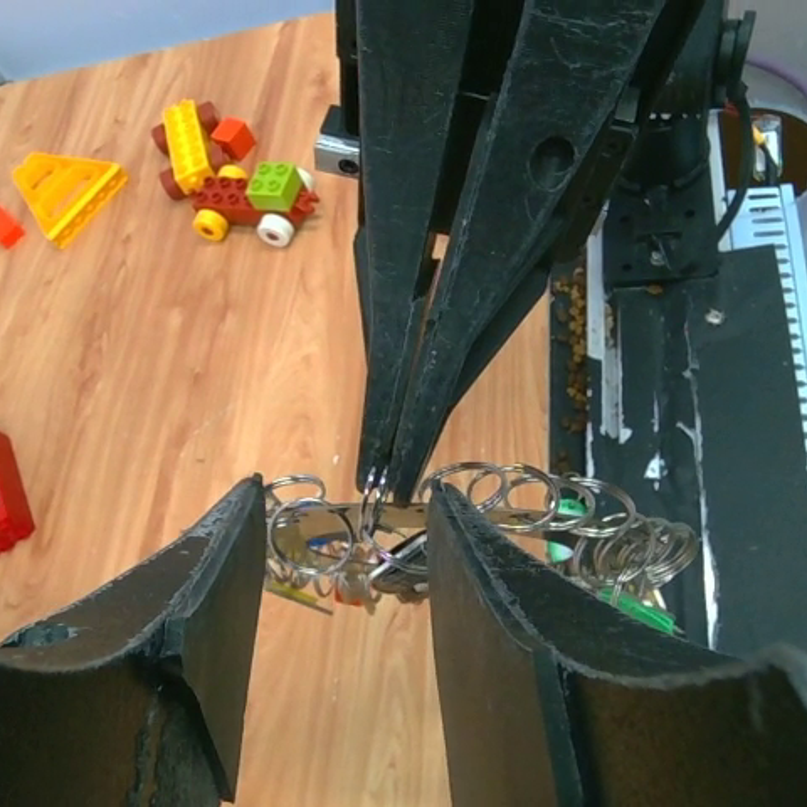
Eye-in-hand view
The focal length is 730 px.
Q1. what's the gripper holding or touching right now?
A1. The black gripper fingers are touching a bunch of linked metal rings.

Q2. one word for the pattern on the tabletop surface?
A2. Woodgrain

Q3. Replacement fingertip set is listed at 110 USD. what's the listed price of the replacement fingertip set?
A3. The replacement fingertip set is listed at 110 USD.

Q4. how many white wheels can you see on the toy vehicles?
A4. Two white wheels

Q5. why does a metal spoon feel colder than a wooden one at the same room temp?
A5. Metal conducts heat away from your hand faster than wood does.

